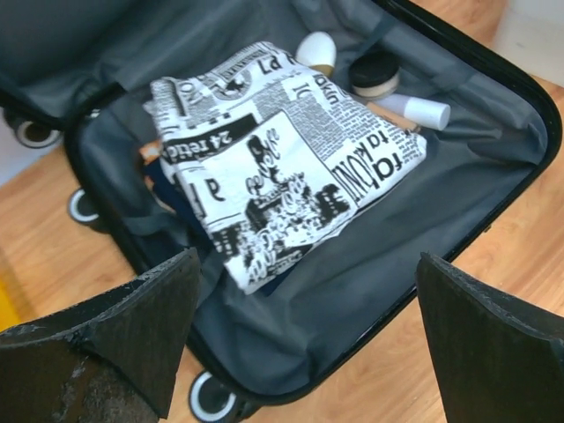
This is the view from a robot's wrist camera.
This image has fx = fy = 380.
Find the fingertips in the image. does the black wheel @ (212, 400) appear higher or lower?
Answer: lower
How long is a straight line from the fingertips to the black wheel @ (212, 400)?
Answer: approx. 28.4 cm
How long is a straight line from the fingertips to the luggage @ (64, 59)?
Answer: approx. 44.3 cm
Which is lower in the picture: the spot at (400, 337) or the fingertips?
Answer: the spot at (400, 337)
